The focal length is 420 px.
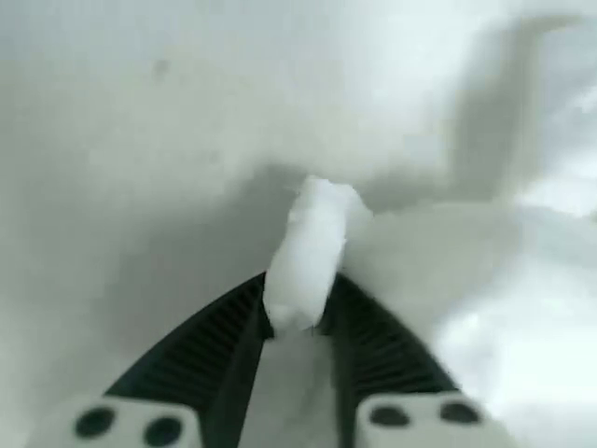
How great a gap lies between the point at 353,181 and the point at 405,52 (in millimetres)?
36

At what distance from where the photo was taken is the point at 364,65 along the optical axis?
0.106 m

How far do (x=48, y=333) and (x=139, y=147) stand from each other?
0.078 metres

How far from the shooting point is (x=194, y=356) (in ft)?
0.309

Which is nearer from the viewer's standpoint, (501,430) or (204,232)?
(501,430)

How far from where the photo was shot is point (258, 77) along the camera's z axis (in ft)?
0.359

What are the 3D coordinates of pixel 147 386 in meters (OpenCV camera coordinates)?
(-0.032, 0.033, 0.085)

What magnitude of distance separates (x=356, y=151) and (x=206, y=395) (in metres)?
0.072

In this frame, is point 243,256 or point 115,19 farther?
point 243,256

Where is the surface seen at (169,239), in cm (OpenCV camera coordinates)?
(-4.3, 0.5, 13.0)

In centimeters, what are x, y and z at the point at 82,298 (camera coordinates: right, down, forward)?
(-7.5, 2.4, 14.0)

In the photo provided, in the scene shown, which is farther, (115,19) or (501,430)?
(115,19)

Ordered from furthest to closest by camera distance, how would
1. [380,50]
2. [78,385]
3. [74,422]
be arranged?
[78,385] → [380,50] → [74,422]

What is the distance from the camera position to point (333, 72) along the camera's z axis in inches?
4.24

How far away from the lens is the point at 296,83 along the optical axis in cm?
11.0

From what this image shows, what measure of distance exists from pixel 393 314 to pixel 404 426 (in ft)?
0.131

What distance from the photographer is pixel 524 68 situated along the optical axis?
0.107 m

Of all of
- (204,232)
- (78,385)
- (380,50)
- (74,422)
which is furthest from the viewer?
(78,385)

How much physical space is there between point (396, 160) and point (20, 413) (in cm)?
17.2

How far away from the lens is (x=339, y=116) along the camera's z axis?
4.44 inches

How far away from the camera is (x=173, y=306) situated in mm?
139

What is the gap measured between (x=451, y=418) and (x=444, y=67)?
0.265 feet

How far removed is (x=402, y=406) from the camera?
78 millimetres
